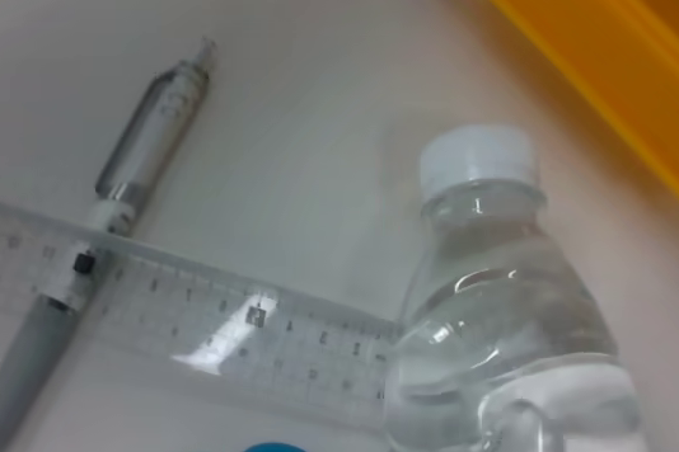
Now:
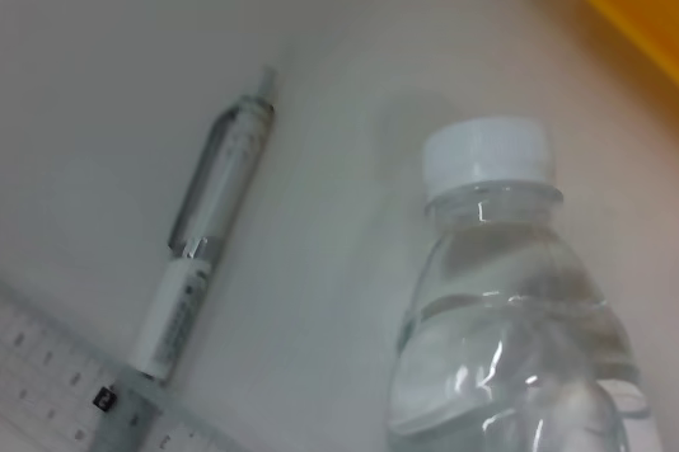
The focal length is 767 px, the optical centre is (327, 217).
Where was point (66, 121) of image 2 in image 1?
[12, 73]
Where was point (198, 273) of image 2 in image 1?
[122, 216]
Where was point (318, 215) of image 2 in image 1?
[241, 174]
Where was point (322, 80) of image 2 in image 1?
[256, 57]
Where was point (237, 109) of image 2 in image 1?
[174, 73]
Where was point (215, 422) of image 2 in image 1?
[124, 354]
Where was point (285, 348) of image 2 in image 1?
[198, 291]
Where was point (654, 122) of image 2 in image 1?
[550, 116]
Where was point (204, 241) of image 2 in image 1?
[130, 187]
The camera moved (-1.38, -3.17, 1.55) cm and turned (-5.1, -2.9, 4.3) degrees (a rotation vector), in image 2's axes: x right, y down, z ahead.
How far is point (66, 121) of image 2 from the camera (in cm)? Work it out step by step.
Same point in image 1: (12, 73)
Lens distortion: small
Corrected for the turn = (12, 73) rotated by (5.1, 2.9, -4.3) degrees = (39, 27)
Disparity in y = 27 - 121 = -94 px
Pixels from centre = 27 - 217 = -190 px
Depth = (focal length × move down - pixels from centre × move ahead) / disparity = (767 × (-3.17) - (-190) × 1.55) / (-94) = (-2431.39 - (-294.5)) / (-94) = -2136.89 / (-94) = 22.7 cm
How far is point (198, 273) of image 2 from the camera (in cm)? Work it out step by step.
Same point in image 1: (122, 216)
Lens distortion: small
Corrected for the turn = (122, 216) rotated by (5.1, 2.9, -4.3) degrees = (160, 162)
Disparity in y = 162 - 273 = -111 px
Pixels from centre = 162 - 217 = -55 px
Depth = (focal length × move down - pixels from centre × move ahead) / disparity = (767 × (-3.17) - (-55) × 1.55) / (-111) = (-2431.39 - (-85.25)) / (-111) = -2346.14 / (-111) = 21.1 cm
